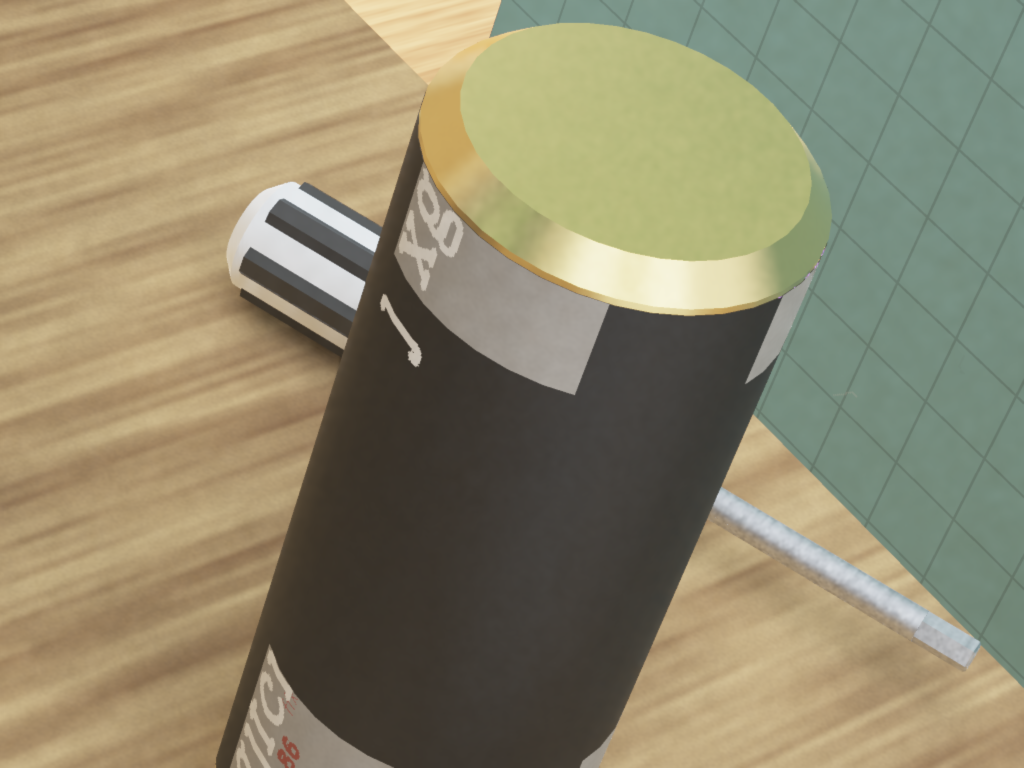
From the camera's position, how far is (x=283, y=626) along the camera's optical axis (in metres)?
0.44

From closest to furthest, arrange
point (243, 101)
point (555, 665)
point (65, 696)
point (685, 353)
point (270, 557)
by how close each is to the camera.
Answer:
point (685, 353) → point (555, 665) → point (65, 696) → point (270, 557) → point (243, 101)

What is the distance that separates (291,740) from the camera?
1.456 ft

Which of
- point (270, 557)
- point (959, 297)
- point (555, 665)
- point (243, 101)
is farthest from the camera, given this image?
point (959, 297)

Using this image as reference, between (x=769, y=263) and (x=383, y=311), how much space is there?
5.0cm

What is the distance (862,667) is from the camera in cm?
53.2

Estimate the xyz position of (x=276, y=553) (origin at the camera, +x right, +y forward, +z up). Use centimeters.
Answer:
(-3.8, 51.6, -2.7)

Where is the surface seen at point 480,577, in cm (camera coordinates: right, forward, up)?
(-0.4, 40.9, -2.5)

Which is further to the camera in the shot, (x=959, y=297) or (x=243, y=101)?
(x=959, y=297)

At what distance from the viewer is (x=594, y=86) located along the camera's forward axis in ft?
1.31

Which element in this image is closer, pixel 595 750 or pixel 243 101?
pixel 595 750

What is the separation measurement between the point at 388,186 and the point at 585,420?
20.8 centimetres

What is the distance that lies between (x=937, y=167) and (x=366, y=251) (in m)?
0.42

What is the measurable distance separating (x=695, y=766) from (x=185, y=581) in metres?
0.09

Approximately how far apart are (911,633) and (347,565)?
13.6 cm

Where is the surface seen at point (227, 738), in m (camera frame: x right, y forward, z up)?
(-0.041, 0.466, -0.051)

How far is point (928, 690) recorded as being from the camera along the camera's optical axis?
0.53m

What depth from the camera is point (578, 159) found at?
388mm

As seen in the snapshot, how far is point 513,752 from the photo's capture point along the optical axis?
0.43 meters

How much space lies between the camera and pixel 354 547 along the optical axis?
1.373 feet

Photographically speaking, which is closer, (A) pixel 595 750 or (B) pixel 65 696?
(A) pixel 595 750

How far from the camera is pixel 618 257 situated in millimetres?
377

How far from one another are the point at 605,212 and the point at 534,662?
0.226 feet
